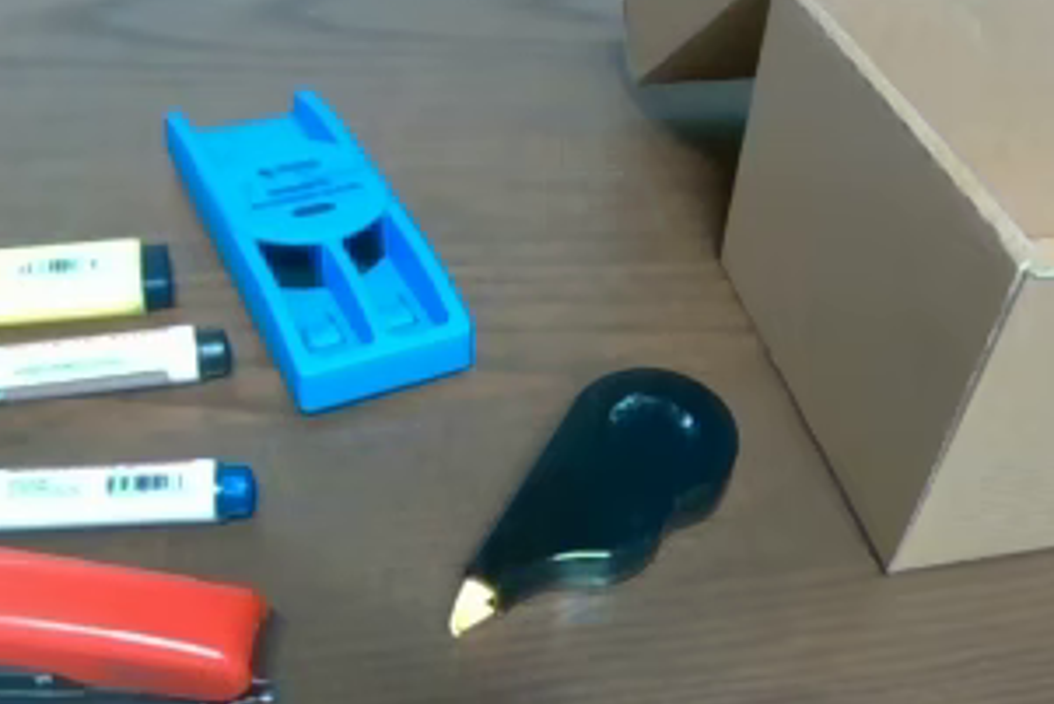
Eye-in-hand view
Q: Which way, left or right, should you tell someone standing behind the camera and facing the same way to turn so the blue case at x=327, y=253 is straight ahead?
A: left
Q: Which side of the blue case at x=327, y=253 would you tap to send it toward the middle of the picture, left or right?
A: left
